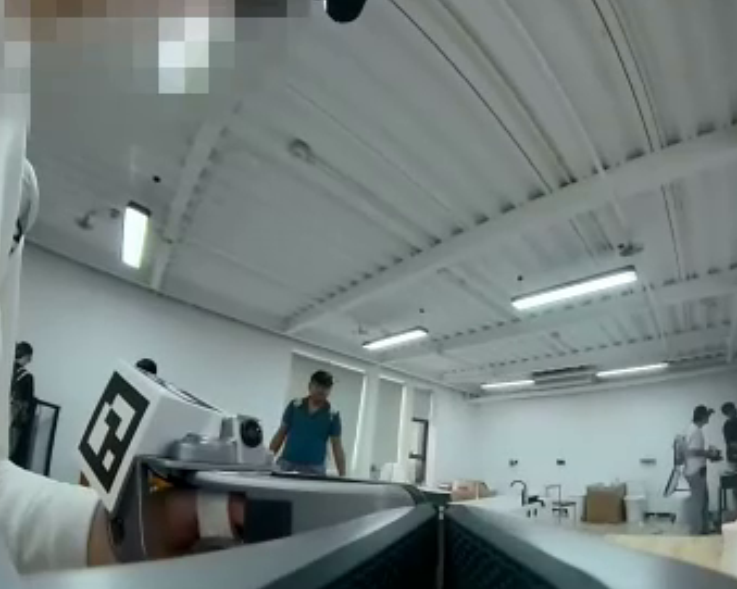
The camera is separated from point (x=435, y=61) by 155 cm.
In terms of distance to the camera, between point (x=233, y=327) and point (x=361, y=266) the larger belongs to point (x=233, y=327).
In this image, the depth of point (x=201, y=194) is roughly 273 cm.
